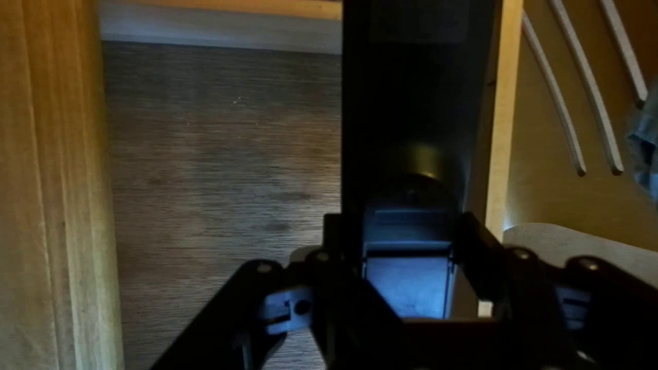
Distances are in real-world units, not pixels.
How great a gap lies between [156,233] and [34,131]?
128mm

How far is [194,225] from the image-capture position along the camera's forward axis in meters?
0.250

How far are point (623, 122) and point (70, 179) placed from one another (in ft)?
1.527

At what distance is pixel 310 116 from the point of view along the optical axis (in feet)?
0.835

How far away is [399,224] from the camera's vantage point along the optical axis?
147 mm

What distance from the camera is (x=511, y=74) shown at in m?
0.195

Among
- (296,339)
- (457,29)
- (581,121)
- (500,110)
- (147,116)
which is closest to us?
(457,29)

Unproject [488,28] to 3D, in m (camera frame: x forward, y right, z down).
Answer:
(0.129, 0.054, -0.055)

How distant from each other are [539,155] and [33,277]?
522 millimetres

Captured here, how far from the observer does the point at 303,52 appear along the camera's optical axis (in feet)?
0.806

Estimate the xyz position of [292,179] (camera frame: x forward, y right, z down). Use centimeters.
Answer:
(25.8, -2.7, -0.6)

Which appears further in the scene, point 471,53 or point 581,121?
point 581,121

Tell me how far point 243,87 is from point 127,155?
8.4cm

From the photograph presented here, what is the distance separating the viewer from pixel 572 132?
0.438 metres

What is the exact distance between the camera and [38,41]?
0.418 feet

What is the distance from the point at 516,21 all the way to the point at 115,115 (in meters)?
0.233

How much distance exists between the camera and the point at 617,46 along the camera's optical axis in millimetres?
358

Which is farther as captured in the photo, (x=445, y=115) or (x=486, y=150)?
(x=486, y=150)

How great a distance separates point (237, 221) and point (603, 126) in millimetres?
394

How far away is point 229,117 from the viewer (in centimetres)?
24.3

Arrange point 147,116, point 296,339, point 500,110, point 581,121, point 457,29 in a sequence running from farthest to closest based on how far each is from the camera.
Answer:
point 581,121 > point 296,339 > point 147,116 > point 500,110 > point 457,29

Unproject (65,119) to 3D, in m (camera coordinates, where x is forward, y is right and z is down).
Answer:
(0.134, -0.095, -0.024)

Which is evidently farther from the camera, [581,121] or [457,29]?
[581,121]
